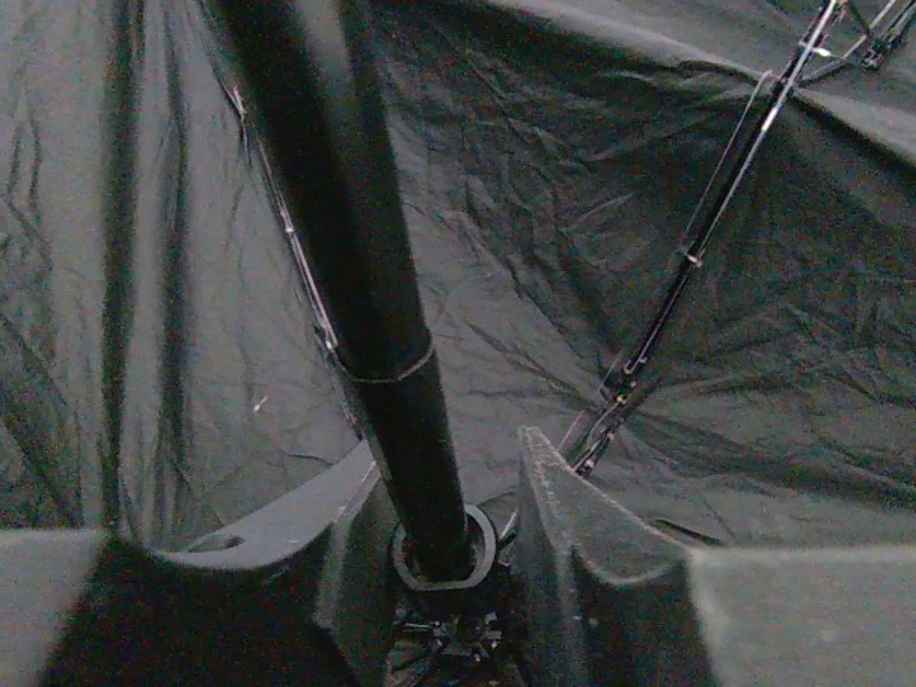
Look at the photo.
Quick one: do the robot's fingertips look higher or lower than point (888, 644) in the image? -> Higher
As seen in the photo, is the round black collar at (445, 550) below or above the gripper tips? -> Below
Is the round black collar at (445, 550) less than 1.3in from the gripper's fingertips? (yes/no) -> No
